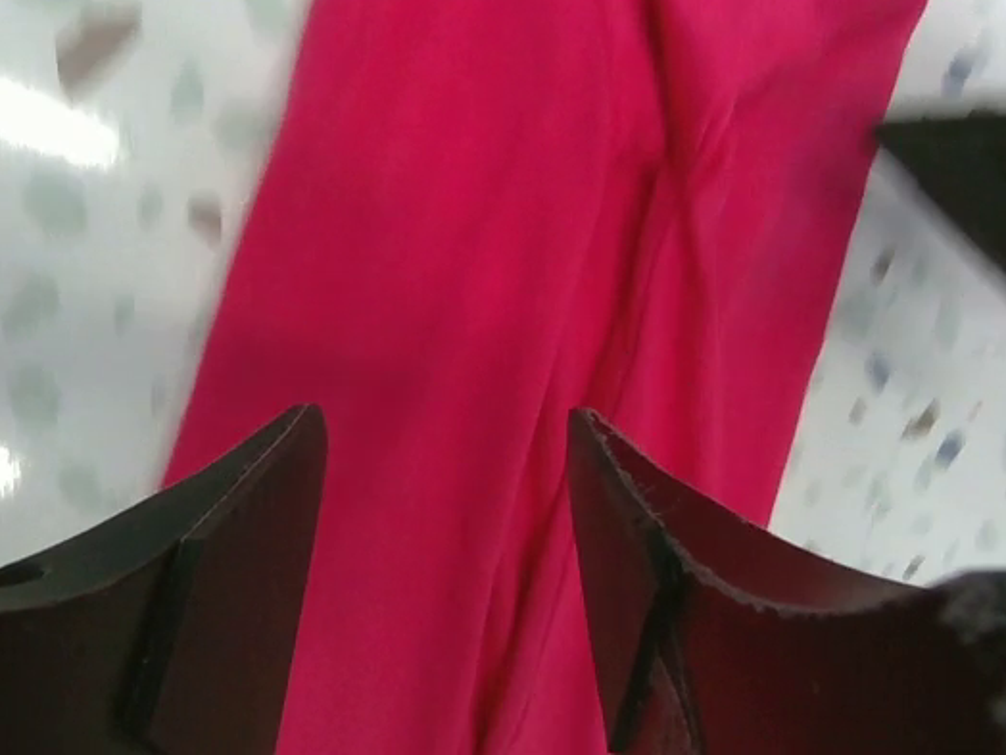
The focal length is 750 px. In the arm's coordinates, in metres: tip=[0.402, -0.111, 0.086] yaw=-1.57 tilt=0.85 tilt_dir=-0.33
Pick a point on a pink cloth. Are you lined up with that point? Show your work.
Pink cloth: pixel (598, 64)
Spot straight below the gripper: (368, 373)
Error right in the image ≈ 0.071 m
Error up in the image ≈ 0.093 m
Image right, in the arm's axes = (cos(yaw), sin(yaw)) = (cos(-1.57), sin(-1.57)) = (0.001, -1.000)
Image up, in the arm's axes = (-sin(yaw), cos(yaw)) = (1.000, 0.001)
Move = error right · image right + error up · image up = 0.071 · (0.001, -1.000) + 0.093 · (1.000, 0.001) = (0.093, -0.071) m
Target = tip + move = (0.402, -0.111) + (0.093, -0.071) = (0.495, -0.182) m
Length of the move = √(0.093² + (-0.071)²) = 0.117 m
Lined up (within 0.02 m)? 0.117 ≥ 0.02, so no
